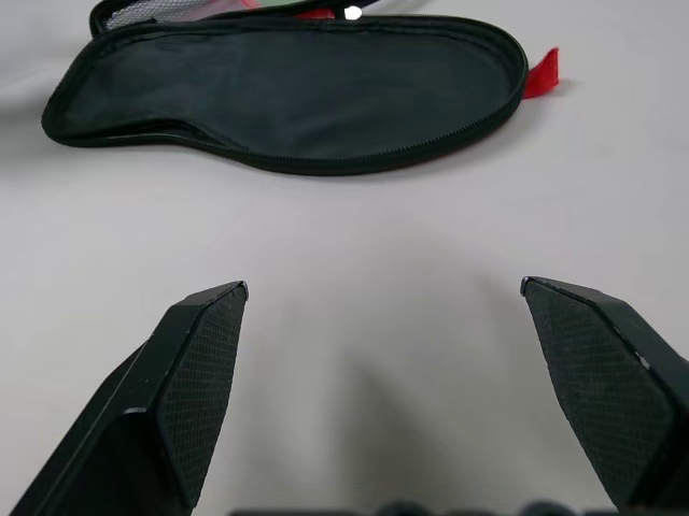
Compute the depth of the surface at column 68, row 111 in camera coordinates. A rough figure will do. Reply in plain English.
The surface at column 68, row 111 has a depth from the camera of 26 centimetres.
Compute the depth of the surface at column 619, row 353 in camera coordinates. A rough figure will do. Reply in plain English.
The surface at column 619, row 353 has a depth from the camera of 7 centimetres.
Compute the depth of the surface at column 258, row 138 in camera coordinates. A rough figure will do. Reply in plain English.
The surface at column 258, row 138 has a depth from the camera of 22 centimetres.
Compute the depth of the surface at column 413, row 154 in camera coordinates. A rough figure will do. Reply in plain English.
The surface at column 413, row 154 has a depth from the camera of 19 centimetres.
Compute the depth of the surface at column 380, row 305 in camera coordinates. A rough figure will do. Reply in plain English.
The surface at column 380, row 305 has a depth from the camera of 15 centimetres.
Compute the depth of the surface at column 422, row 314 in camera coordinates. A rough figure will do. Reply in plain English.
The surface at column 422, row 314 has a depth from the camera of 15 centimetres.
